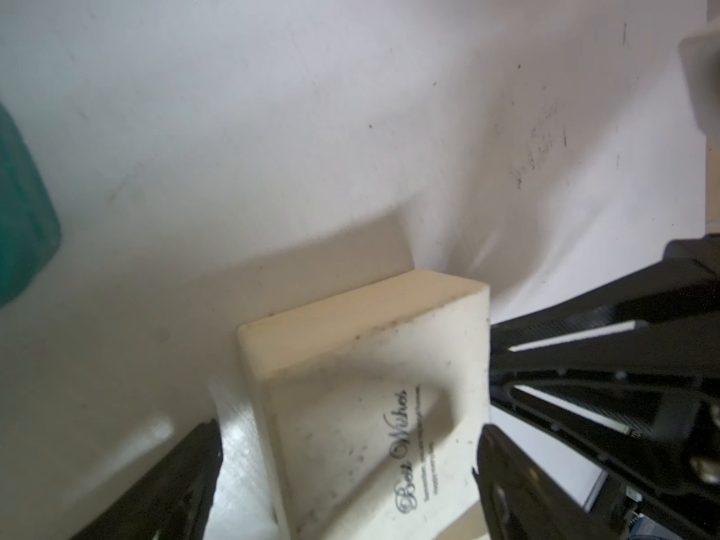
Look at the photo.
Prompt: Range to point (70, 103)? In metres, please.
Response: About 0.065 metres.

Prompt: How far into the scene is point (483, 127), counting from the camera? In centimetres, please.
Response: Point (483, 127) sits about 13.8 centimetres away.

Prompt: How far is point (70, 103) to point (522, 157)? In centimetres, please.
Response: Approximately 17.6 centimetres.

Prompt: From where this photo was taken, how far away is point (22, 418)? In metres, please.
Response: I'd say 0.070 metres.

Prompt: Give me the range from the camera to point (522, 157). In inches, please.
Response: About 6.2 inches.

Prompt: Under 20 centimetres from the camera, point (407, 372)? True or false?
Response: true

